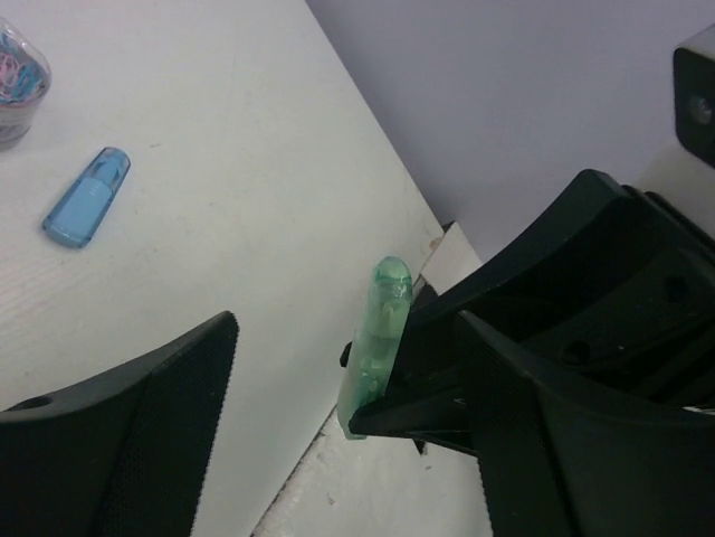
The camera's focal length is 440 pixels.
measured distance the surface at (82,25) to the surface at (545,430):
16.9 in
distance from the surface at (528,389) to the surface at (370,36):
27.3 in
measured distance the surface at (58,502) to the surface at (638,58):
27.5 in
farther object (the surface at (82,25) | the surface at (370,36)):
the surface at (370,36)
